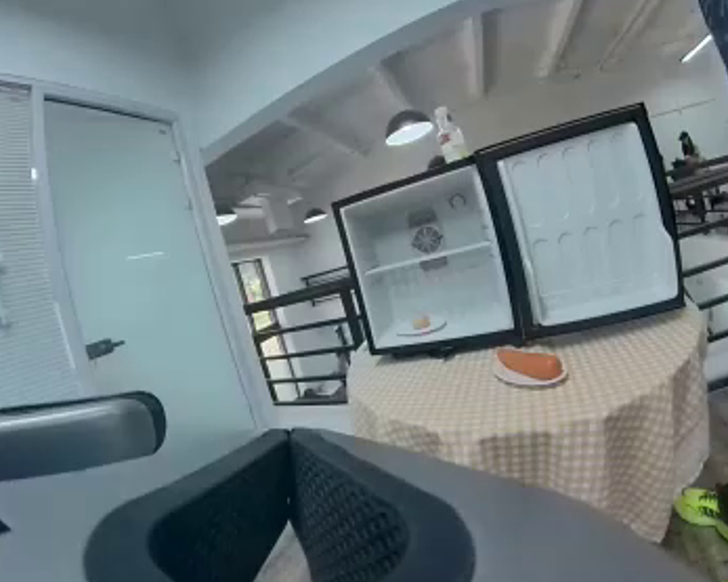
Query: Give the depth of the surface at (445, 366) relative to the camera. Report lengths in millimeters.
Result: 830 millimeters
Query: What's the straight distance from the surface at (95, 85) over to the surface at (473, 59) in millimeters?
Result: 4425 millimeters
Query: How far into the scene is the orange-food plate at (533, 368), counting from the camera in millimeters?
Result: 625 millimeters
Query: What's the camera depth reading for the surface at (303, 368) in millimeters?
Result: 2640 millimeters
